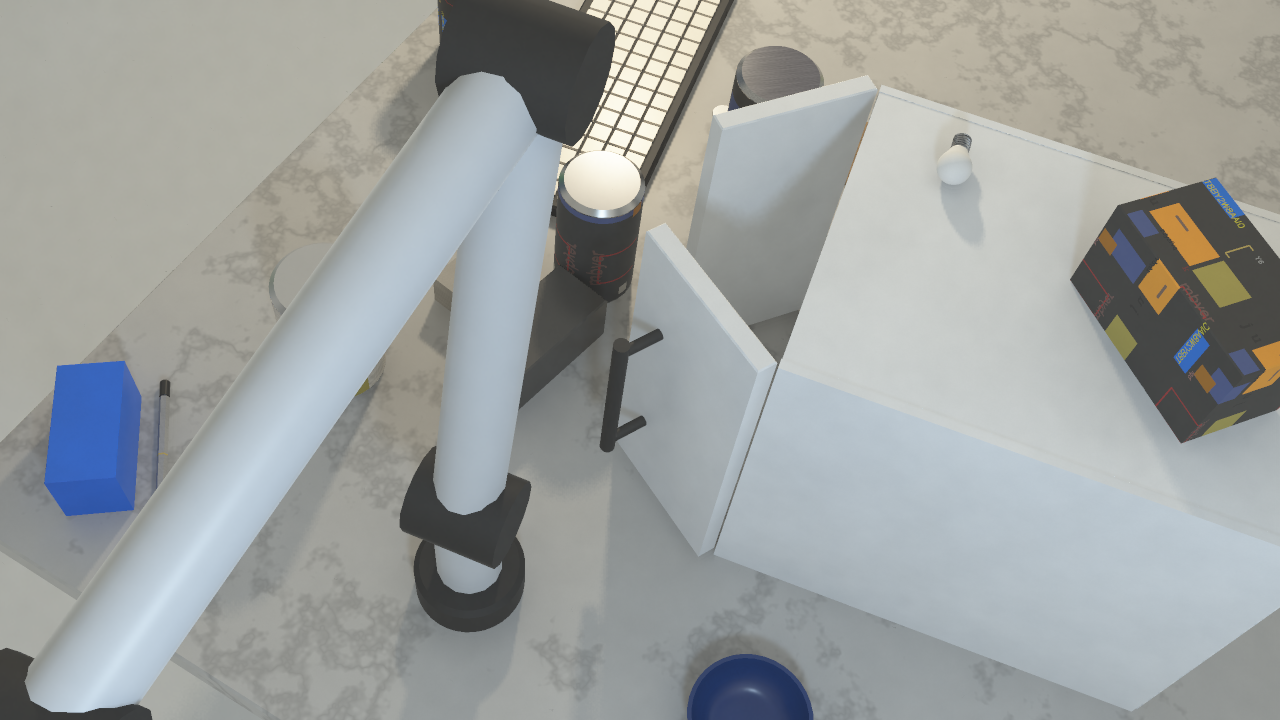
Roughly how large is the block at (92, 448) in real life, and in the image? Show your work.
Physical size ≈ 10.7 cm
Opposite edges: (88, 513), (98, 363)
Apparent size = √((98 - 88)² + (513 - 363)²) = 150 px
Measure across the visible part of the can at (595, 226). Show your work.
Physical size ≈ 10.8 cm
Opposite edges: (587, 285), (606, 151)
Apparent size = √((606 - 587)² + (285 - 151)²) = 135 px
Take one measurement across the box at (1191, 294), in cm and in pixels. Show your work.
Physical size ≈ 14.3 cm
Opposite edges: (1129, 202), (1271, 411)
Apparent size = √((1271 - 1129)² + (411 - 202)²) = 253 px
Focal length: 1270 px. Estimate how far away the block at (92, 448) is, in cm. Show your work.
Depth = focal length × physical size / apparent size = 1270 × 10.7 / 150 = 90.6 cm
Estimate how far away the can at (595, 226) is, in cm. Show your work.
Depth = focal length × physical size / apparent size = 1270 × 10.8 / 135 = 101.6 cm
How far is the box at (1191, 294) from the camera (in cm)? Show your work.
Depth = focal length × physical size / apparent size = 1270 × 14.3 / 253 = 71.8 cm
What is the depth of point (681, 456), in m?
0.870
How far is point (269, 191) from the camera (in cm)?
107.5
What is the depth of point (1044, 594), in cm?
81.1
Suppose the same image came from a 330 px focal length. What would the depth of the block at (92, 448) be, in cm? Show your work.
Depth = focal length × physical size / apparent size = 330 × 10.7 / 150 = 23.5 cm
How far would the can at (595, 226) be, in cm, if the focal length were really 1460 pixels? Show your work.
Depth = focal length × physical size / apparent size = 1460 × 10.8 / 135 = 116.8 cm
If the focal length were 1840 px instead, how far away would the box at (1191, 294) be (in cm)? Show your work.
Depth = focal length × physical size / apparent size = 1840 × 14.3 / 253 = 104.0 cm
